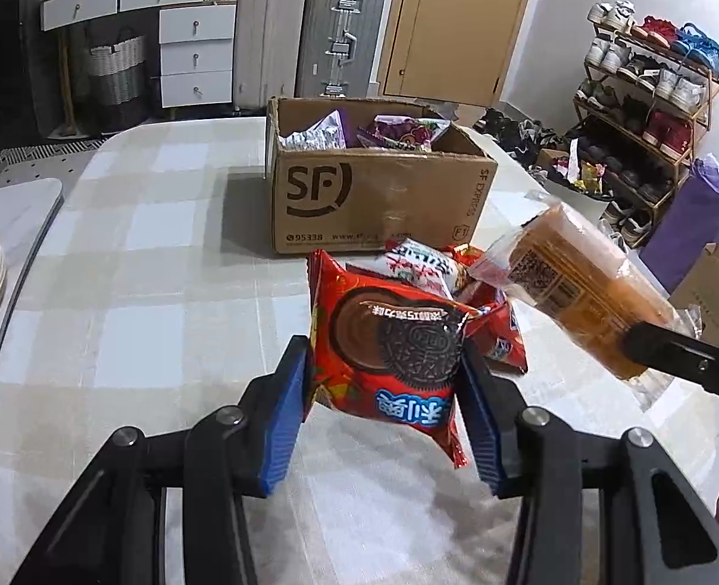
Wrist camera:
Prompt: Need depth of the red Oreo packet at 387,354 from the camera.
Response: 11.0 centimeters

Prompt: what is distance of the table at 155,265 to the camera
Response: 38.7 centimeters

Prompt: Less than 81 centimeters between the lens and the open SF cardboard box at 375,192?
Response: yes

Prompt: Depth reading at the spot at pixel 331,537?
Response: 23.5 centimeters

Prompt: I want to know how far the shoe rack at 643,103 is from the camera.
Response: 139.3 centimeters

Prompt: distance from the open SF cardboard box at 375,192 to the table at 155,265?
Response: 27.4 centimeters

